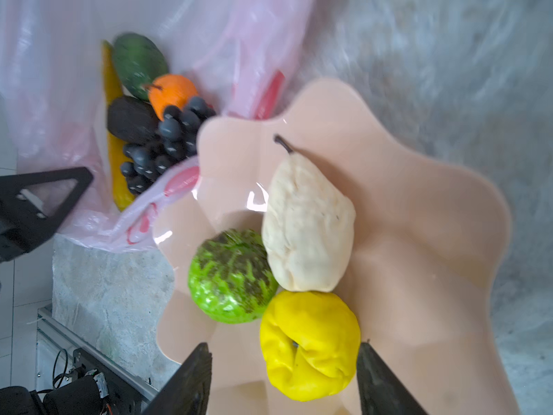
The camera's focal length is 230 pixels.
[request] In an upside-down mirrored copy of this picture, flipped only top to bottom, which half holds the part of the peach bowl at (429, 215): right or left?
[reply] Right
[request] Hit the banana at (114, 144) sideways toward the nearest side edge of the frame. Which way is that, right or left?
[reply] Left
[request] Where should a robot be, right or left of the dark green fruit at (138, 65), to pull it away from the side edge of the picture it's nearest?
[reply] Right
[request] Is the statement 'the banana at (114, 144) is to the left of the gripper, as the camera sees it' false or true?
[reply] True
